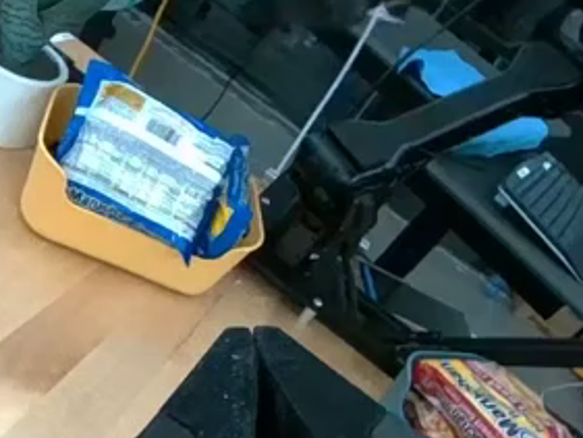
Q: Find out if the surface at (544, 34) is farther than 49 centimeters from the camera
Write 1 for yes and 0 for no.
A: 1
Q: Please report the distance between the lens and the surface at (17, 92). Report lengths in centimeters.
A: 56.0 centimeters
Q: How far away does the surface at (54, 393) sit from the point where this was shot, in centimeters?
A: 42.9 centimeters
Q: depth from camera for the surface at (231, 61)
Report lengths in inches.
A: 147.1 inches
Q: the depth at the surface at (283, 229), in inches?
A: 26.9 inches
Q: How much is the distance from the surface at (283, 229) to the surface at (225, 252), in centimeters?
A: 13.6 centimeters
